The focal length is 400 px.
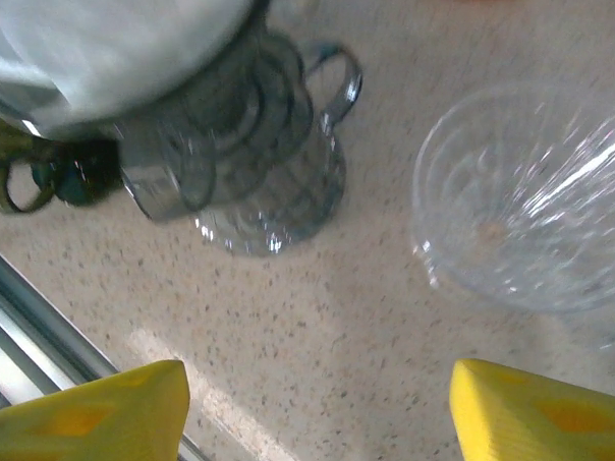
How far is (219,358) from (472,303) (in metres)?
0.160

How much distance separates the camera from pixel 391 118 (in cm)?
27.7

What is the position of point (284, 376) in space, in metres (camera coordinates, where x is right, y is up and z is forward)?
(-0.014, -0.089, 0.243)

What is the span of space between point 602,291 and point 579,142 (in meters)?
0.094

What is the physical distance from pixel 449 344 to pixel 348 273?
0.239 feet

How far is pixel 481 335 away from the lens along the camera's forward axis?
0.229 meters

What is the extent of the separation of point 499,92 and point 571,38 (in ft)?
0.466

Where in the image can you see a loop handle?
[352, 88]

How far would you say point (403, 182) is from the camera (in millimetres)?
263

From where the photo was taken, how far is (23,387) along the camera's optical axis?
0.893 ft

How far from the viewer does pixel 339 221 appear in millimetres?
264

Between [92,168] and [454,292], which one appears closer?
[454,292]

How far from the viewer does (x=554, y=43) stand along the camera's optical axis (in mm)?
270

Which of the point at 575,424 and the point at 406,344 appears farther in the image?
the point at 406,344

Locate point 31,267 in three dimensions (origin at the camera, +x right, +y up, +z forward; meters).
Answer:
(-0.207, -0.027, 0.298)

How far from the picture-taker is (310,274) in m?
0.258

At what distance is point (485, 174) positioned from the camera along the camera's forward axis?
0.833 feet

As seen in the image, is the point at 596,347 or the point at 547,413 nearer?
the point at 547,413
